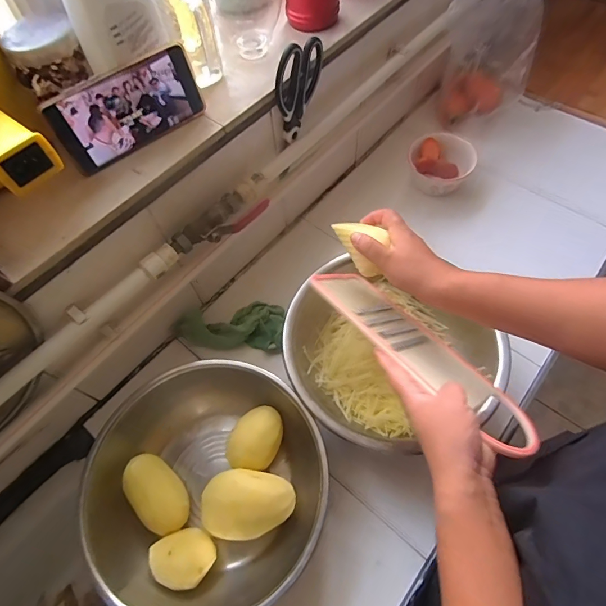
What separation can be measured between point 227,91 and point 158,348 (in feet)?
1.218

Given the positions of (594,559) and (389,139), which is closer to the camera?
(594,559)

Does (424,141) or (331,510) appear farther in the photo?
(424,141)

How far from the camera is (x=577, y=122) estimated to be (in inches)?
31.12

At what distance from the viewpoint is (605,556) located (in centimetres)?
20.2

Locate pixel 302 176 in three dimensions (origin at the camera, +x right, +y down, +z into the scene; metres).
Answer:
(-0.001, -0.202, 0.634)

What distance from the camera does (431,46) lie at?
66.3 cm

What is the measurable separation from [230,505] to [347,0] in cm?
68.5

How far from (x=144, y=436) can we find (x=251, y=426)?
16.3cm

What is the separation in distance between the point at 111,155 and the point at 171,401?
0.976ft

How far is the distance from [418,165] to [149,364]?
532 millimetres

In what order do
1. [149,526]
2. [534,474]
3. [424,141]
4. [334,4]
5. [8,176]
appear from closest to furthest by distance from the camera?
[8,176], [534,474], [149,526], [334,4], [424,141]

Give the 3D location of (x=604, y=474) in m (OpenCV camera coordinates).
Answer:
(0.208, 0.118, 0.274)

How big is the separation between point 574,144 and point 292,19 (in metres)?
0.597

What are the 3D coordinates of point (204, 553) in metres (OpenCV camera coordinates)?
(-0.110, 0.279, 0.442)

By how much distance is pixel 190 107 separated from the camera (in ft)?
1.507

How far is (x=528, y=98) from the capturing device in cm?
82.0

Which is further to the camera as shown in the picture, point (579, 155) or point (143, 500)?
point (579, 155)

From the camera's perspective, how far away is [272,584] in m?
0.409

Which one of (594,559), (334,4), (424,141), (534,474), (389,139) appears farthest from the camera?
(389,139)

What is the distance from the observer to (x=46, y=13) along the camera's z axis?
1.307 feet

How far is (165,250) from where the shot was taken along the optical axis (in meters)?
0.467

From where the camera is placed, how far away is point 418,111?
801mm
